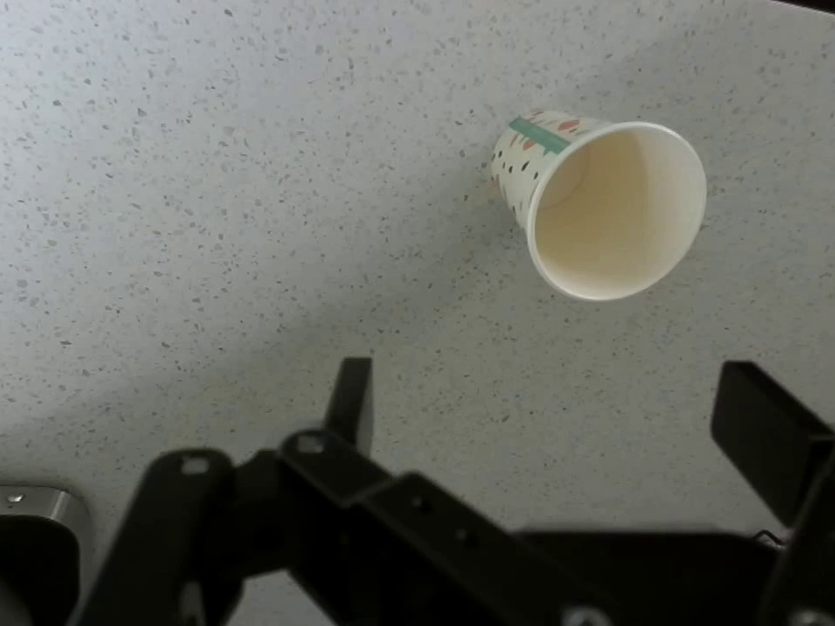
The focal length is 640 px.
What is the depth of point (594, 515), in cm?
56.1
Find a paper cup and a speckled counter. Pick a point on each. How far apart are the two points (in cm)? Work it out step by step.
Paper cup: at (602, 212), depth ≈ 37.4 cm
Speckled counter: at (166, 216), depth ≈ 36.9 cm
Offset in the image plane ≈ 25.3 cm
Depth offset = 37.4 - 36.9 = 0.5 cm
Total distance = √(offset in the image plane² + depth offset²) = √(25.3² + 0.5²) = 25.3 cm
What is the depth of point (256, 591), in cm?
52.5
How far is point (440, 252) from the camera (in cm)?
41.3
